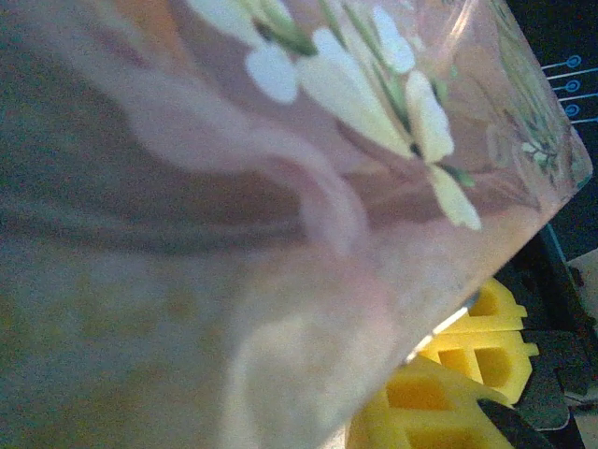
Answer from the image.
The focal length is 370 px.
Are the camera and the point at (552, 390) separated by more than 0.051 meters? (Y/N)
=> Y.
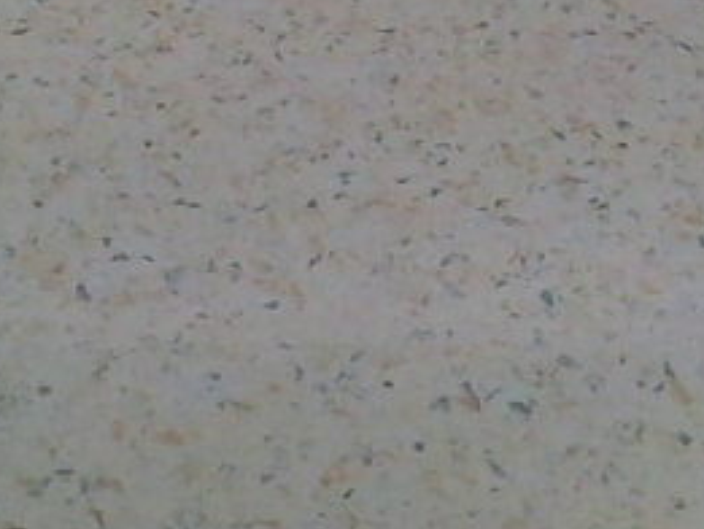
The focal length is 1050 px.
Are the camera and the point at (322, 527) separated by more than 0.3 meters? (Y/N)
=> N.
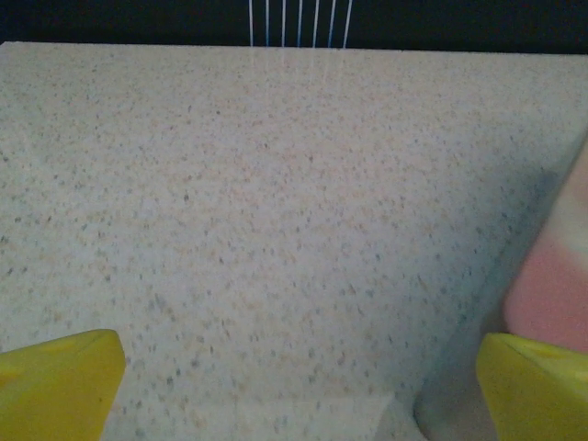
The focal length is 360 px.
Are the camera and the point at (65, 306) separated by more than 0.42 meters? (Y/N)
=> N.
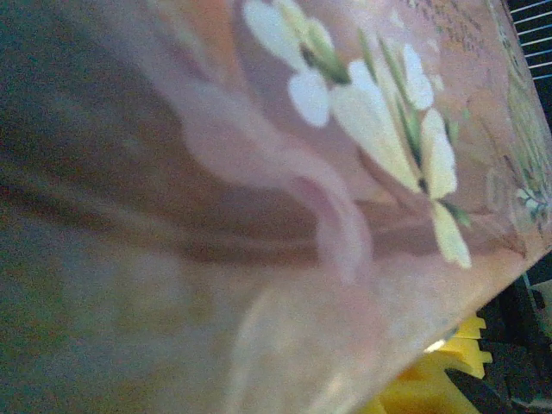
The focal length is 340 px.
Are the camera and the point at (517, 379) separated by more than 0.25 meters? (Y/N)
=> N.
